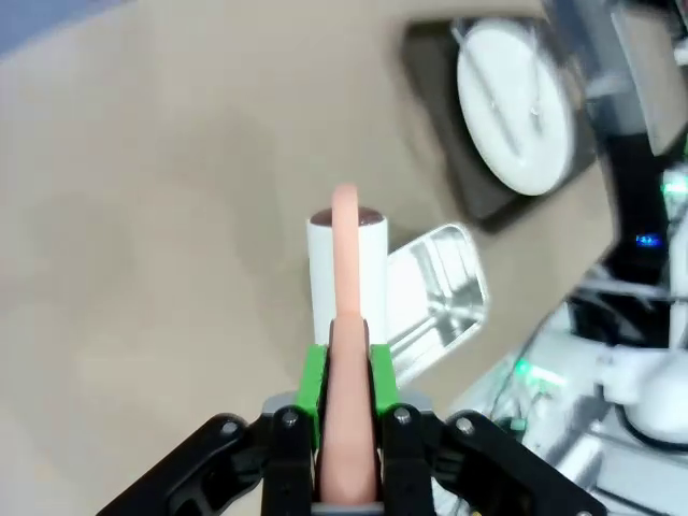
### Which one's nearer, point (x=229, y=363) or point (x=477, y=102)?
point (x=229, y=363)

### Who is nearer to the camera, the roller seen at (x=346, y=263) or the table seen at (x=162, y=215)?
the roller

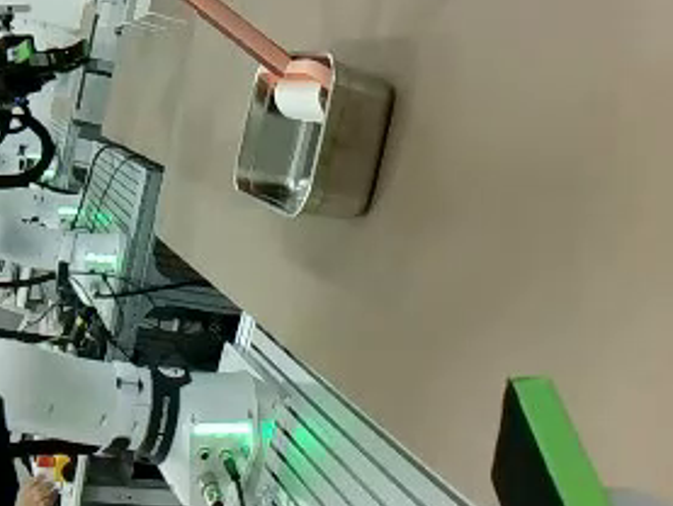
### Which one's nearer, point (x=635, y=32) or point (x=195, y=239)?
point (x=635, y=32)

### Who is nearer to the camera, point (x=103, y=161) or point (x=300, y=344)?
point (x=300, y=344)

